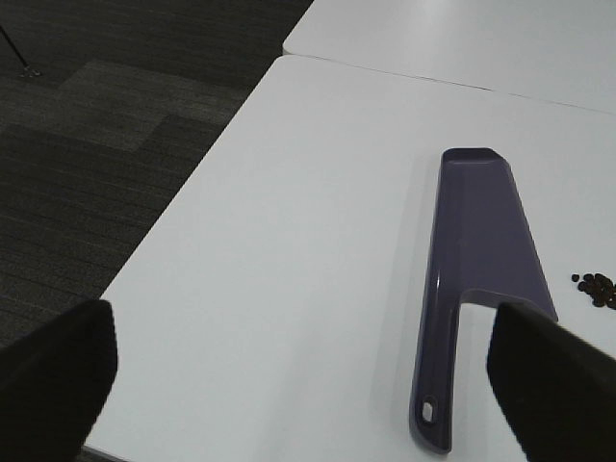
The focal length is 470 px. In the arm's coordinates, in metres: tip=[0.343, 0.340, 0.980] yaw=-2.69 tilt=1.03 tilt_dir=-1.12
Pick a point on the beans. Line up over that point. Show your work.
Beans: pixel (597, 287)
Where the gripper would land: below the picture
Offset right in the picture ≈ 0.272 m
Offset up in the picture ≈ 0.167 m
Picture right, in the arm's axes = (cos(yaw), sin(yaw)) = (cos(-2.69), sin(-2.69)) = (-0.900, -0.436)
Picture up, in the arm's axes = (-sin(yaw), cos(yaw)) = (0.436, -0.900)
Move = offset right × picture right + offset up × picture up = 0.272 × (-0.900, -0.436) + 0.167 × (0.436, -0.900) = (-0.172, -0.269) m
Goal = tip + move = (0.343, 0.340) + (-0.172, -0.269) = (0.171, 0.071) m
Distance to move = √((-0.172)² + (-0.269)²) = 0.319 m
Lined up before moving (within 0.02 m)? 0.319 ≥ 0.02, so no
